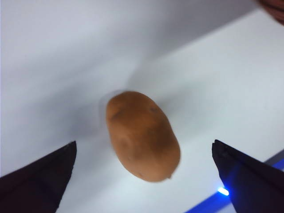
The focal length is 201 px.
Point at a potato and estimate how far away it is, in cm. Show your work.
Pixel: (142, 135)
Edges: (122, 92), (161, 181)
Apparent size = sqrt((161 - 122)**2 + (181 - 92)**2) = 97 px
Physical size ~ 8.7 cm
Depth = focal length * physical size / apparent size = 201 * 8.7 / 97 = 18.0 cm
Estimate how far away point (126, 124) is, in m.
0.169
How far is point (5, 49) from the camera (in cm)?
22.7
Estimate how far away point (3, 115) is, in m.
0.220
